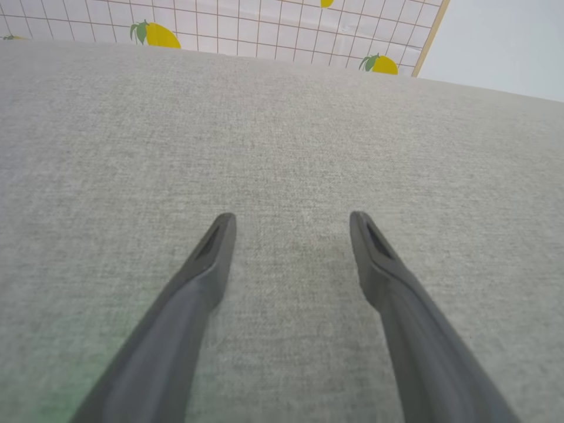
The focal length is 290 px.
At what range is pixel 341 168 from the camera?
0.470ft

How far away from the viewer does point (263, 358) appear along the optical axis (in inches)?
3.20

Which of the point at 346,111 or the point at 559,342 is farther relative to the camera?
the point at 346,111

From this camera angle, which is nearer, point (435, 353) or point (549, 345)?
point (435, 353)

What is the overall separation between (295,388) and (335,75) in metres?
0.24

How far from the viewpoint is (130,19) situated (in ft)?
2.11

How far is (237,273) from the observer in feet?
0.32

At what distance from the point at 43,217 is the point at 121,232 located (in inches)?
1.21

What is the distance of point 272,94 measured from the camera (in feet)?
0.64

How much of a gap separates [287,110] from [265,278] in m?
0.12

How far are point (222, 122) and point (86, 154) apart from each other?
0.224ft

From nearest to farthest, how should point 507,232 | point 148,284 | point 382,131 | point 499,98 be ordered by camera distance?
point 148,284 < point 507,232 < point 382,131 < point 499,98

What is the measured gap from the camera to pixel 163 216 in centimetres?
10.9

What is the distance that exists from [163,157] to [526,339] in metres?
0.16

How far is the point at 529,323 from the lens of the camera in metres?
0.10

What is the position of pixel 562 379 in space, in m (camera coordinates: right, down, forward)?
(0.089, 0.054, 0.087)

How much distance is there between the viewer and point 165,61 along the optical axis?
8.53 inches

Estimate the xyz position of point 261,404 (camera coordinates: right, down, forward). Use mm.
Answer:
(-5, 50, 74)

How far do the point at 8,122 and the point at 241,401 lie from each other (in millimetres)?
174

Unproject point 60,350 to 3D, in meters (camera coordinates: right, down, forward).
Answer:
(-0.060, 0.038, 0.076)

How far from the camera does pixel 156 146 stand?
5.40 inches

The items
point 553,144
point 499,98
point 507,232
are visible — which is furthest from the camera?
point 499,98

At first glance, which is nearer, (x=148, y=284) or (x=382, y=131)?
(x=148, y=284)
